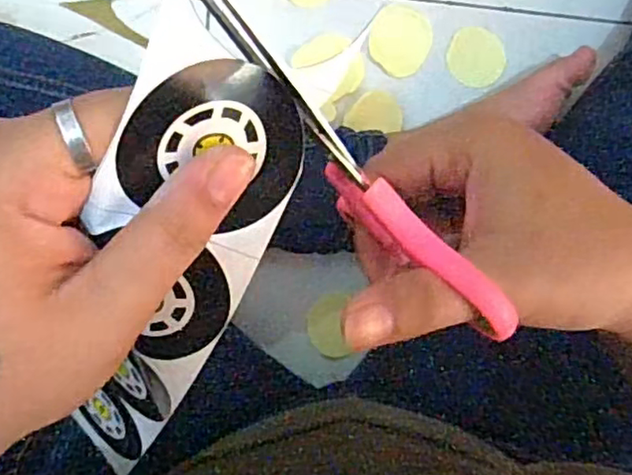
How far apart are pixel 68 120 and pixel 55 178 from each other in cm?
1.4

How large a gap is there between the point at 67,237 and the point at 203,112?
0.150 feet

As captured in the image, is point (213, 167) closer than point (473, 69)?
Yes

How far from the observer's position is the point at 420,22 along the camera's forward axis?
480 millimetres

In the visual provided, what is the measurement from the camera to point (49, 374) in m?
0.157

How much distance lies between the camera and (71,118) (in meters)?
0.147

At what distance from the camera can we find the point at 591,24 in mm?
499

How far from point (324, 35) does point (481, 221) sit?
1.043ft

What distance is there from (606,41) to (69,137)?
1.582 feet

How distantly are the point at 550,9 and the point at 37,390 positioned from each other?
486 mm

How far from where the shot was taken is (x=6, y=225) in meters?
0.146

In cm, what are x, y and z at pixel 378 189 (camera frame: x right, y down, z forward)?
(1.8, -1.4, 17.6)

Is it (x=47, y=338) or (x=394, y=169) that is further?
(x=394, y=169)

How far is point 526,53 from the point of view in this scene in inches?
19.79

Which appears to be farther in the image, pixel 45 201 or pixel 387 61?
pixel 387 61

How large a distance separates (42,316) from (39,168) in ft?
0.114

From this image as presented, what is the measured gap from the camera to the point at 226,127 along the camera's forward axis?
16.0cm

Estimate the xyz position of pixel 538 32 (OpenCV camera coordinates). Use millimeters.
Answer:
(184, -169, 504)

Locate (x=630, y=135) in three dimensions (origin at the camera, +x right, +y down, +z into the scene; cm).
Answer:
(21.4, -7.0, 42.0)

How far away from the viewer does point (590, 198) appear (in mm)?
200

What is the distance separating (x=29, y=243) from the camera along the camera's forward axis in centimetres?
14.8

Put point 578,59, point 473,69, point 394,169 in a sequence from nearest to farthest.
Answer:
1. point 394,169
2. point 578,59
3. point 473,69

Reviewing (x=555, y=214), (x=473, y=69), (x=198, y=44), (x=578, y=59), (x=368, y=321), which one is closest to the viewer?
(x=198, y=44)
